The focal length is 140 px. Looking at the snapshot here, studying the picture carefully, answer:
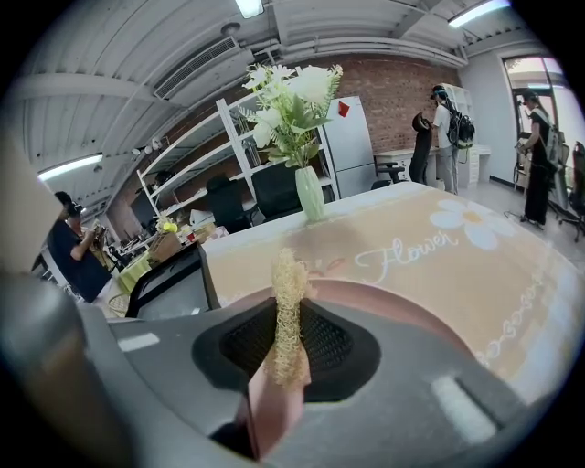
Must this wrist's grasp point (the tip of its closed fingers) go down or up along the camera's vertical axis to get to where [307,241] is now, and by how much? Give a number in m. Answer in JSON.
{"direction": "up", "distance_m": 0.031}

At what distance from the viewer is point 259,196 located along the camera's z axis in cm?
145.6

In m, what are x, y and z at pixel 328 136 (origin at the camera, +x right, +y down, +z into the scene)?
(0.448, -1.063, 1.361)

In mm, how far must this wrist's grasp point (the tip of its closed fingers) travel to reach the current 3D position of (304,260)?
117

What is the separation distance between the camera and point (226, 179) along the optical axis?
1465 mm

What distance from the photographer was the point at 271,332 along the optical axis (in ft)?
0.32

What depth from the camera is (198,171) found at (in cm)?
200.7

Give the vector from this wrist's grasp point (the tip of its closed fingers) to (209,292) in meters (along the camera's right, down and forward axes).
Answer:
(-0.106, 0.036, 0.064)

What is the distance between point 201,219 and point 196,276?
219.9cm

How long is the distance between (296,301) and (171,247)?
884mm

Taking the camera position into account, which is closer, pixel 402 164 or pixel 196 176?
pixel 402 164

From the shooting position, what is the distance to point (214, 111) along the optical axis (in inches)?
66.66

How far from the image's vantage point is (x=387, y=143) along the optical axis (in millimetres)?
1764

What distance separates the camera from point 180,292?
0.23m

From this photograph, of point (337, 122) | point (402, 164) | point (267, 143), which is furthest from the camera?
point (402, 164)

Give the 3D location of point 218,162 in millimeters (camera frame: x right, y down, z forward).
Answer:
(-1179, -1143, 2038)

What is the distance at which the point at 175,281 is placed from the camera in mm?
257

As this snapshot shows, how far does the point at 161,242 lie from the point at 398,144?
10.433ft

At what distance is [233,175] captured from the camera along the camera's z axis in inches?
83.90

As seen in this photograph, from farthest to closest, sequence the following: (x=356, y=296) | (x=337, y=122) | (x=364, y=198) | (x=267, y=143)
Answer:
(x=337, y=122)
(x=364, y=198)
(x=267, y=143)
(x=356, y=296)

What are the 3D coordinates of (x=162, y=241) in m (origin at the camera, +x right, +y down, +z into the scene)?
(-0.712, 0.065, 0.612)

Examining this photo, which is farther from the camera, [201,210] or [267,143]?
[201,210]

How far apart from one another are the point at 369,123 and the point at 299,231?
248.3 cm

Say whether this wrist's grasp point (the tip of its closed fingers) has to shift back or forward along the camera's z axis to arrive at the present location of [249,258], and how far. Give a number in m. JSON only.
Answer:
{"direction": "forward", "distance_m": 0.172}

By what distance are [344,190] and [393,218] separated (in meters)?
1.56

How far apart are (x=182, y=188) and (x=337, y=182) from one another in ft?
9.19

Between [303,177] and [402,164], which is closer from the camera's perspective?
[303,177]
